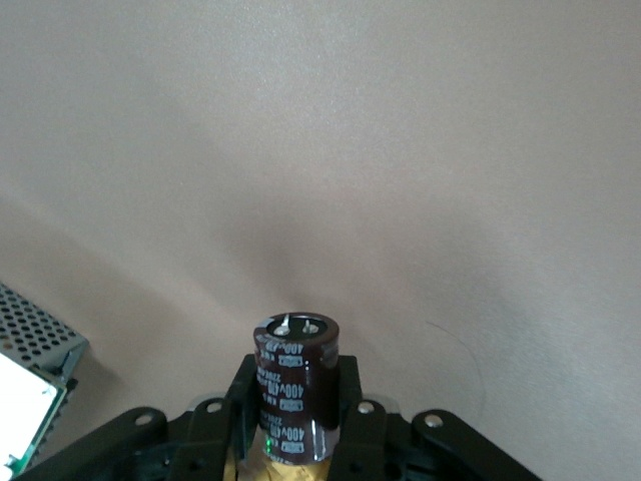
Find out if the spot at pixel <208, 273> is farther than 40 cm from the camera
No.
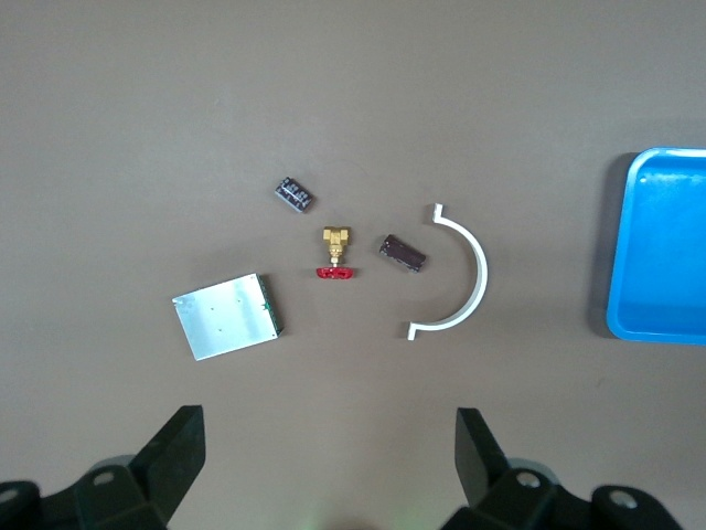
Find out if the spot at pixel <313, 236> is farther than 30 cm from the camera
Yes.
